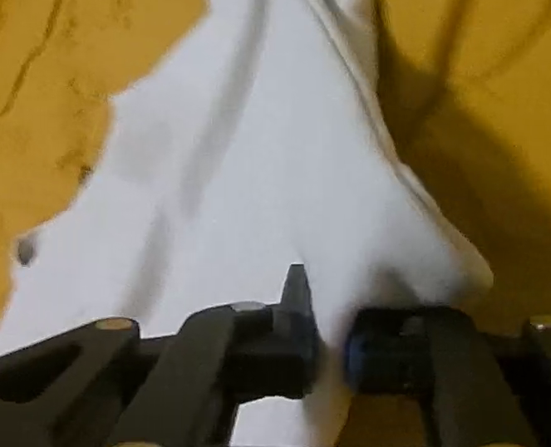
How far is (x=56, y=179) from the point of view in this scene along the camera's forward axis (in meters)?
0.485

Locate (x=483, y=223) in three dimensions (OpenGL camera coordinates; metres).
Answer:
(0.057, -0.001, -0.163)

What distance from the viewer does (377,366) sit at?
96 millimetres

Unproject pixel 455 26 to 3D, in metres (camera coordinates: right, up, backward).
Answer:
(0.060, 0.065, -0.192)

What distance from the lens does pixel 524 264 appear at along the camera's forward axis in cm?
14.8

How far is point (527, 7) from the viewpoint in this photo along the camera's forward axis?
0.171 metres

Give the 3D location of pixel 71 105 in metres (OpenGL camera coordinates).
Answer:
(-0.182, 0.100, -0.521)

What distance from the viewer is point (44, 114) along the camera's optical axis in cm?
58.8

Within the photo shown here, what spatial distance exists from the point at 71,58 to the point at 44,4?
32.2cm

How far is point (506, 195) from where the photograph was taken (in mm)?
160

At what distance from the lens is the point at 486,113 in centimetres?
17.4

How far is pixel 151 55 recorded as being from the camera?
40.1 centimetres

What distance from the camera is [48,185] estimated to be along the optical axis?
0.495m
